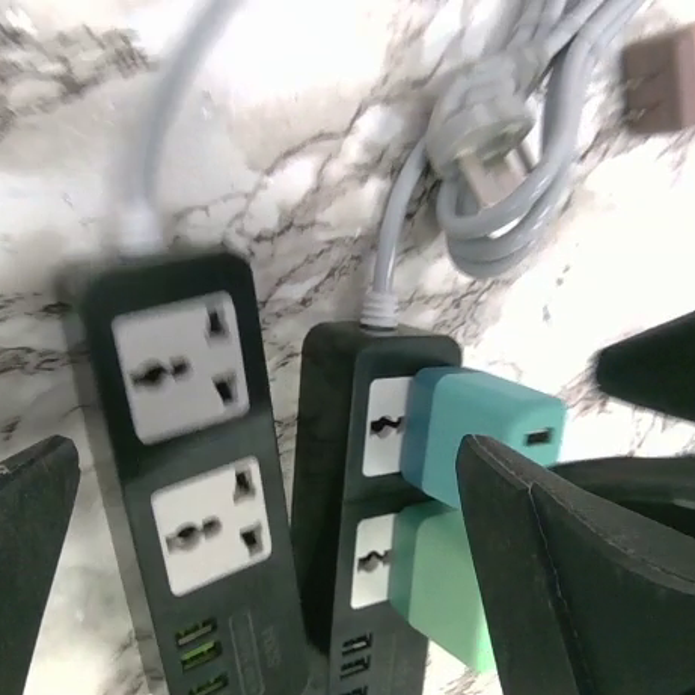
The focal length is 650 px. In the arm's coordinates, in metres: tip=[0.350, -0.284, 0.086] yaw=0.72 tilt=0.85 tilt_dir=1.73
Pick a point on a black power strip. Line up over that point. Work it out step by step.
Black power strip: pixel (177, 376)
Where the gripper would land: (198, 414)
Offset right in the picture ≈ -0.006 m
Offset up in the picture ≈ 0.012 m
Picture right, in the arm's axes = (cos(yaw), sin(yaw)) = (cos(0.72), sin(0.72)) = (0.752, 0.659)
Picture up, in the arm's axes = (-sin(yaw), cos(yaw)) = (-0.659, 0.752)
Move = offset right × picture right + offset up × picture up = -0.006 × (0.752, 0.659) + 0.012 × (-0.659, 0.752) = (-0.012, 0.005) m
Target = tip + move = (0.350, -0.284) + (-0.012, 0.005) = (0.338, -0.279) m
Distance to move = √((-0.012)² + 0.005²) = 0.013 m
Lined up before moving (within 0.02 m)? 0.013 < 0.02, so yes
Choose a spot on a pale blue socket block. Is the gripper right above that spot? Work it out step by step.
Pale blue socket block: pixel (466, 403)
Where the gripper would land: (198, 414)
Offset right in the picture ≈ 0.075 m
Offset up in the picture ≈ -0.001 m
Picture right, in the arm's axes = (cos(yaw), sin(yaw)) = (cos(0.72), sin(0.72)) = (0.752, 0.659)
Picture up, in the arm's axes = (-sin(yaw), cos(yaw)) = (-0.659, 0.752)
Move = offset right × picture right + offset up × picture up = 0.075 × (0.752, 0.659) + (-0.001) × (-0.659, 0.752) = (0.057, 0.049) m
Target = tip + move = (0.350, -0.284) + (0.057, 0.049) = (0.407, -0.235) m
Distance to move = √(0.057² + 0.049²) = 0.075 m
Lined up (within 0.02 m)? 0.075 ≥ 0.02, so no
